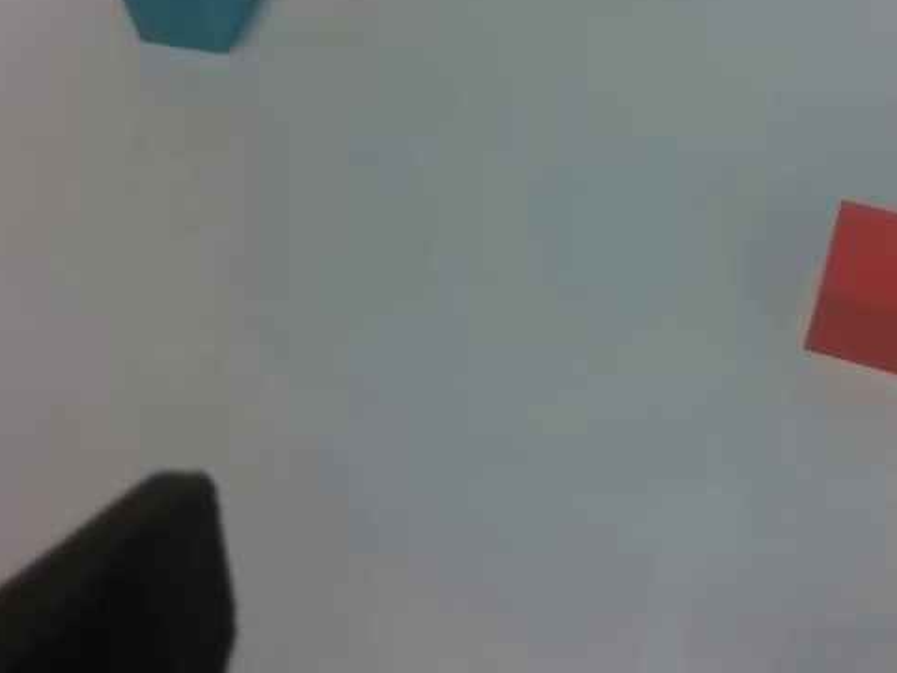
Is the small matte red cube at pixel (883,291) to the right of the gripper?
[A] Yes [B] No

A

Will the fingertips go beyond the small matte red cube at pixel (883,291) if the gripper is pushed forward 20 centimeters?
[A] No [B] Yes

A

